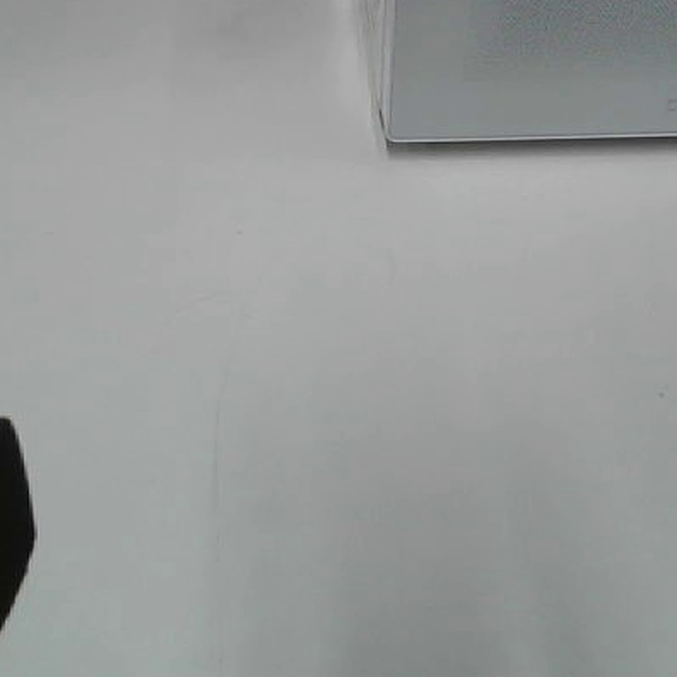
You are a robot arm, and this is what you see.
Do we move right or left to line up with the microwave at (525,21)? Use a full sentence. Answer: The lateral correction needed for the microwave at (525,21) is to the right.
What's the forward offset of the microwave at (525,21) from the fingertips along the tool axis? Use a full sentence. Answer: The fingertips would draw even with the microwave at (525,21) after a forward move of 39.7 centimeters.
